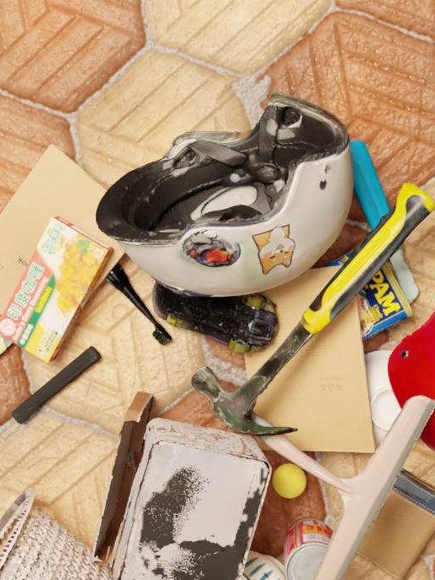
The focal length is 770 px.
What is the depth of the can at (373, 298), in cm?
88.9
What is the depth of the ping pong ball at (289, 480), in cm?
91.3
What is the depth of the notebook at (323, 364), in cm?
88.4
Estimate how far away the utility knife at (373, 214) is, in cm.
90.0
